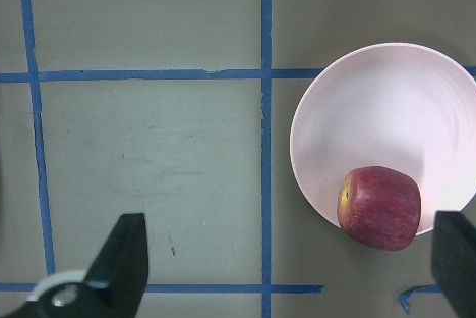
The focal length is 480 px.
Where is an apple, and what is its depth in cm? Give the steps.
Pixel: (378, 208)
Edge pixels: (339, 199), (420, 215)
Apparent span = √((420 − 339)² + (215 − 199)²) = 83 px
Actual span ≈ 7.5 cm
Distance = focal length × actual span / apparent span = 480 × 7.5 / 83 = 43.4 cm
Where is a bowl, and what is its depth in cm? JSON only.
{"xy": [396, 106], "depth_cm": 47.8}
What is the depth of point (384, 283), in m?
0.52
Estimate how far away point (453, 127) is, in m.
0.48
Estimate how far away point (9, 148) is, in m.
0.50
